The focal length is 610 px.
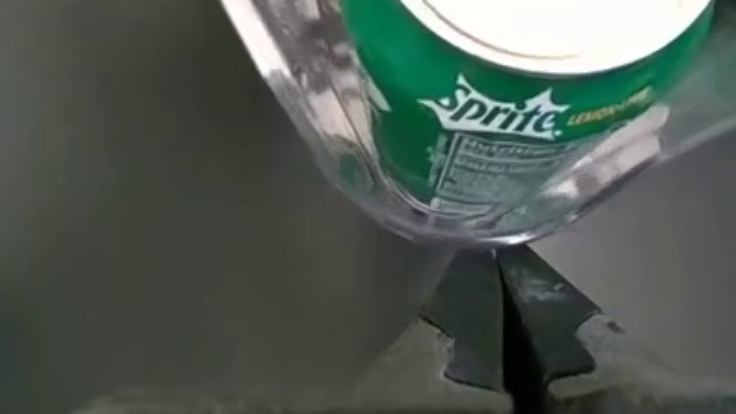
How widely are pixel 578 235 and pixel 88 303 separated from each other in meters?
0.17

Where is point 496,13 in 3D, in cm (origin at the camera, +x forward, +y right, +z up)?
(7.6, 1.7, 2.5)

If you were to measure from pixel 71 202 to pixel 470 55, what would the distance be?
0.18 meters

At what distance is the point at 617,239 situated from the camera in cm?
20.4

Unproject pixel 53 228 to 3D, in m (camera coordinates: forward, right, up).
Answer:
(0.218, -0.108, -0.007)

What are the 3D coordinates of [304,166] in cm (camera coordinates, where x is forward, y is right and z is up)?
(21.5, -2.2, 1.4)

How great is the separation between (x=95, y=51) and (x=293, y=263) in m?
0.11

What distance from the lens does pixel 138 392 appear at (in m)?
0.21

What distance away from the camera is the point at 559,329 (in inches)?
2.76

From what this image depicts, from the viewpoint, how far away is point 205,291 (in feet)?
0.69

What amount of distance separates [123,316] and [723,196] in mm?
211

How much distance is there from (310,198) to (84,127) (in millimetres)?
85

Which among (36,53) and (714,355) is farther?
(36,53)

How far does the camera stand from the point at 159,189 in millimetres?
217

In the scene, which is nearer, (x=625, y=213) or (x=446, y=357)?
(x=446, y=357)

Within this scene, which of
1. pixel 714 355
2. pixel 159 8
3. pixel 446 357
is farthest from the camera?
pixel 159 8

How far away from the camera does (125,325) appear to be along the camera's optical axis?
21.2 cm

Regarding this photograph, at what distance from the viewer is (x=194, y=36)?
8.83 inches

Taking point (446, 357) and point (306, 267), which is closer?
point (446, 357)

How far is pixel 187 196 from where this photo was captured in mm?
216

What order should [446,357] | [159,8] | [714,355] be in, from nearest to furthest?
[446,357] → [714,355] → [159,8]

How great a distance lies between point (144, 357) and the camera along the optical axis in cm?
21.0
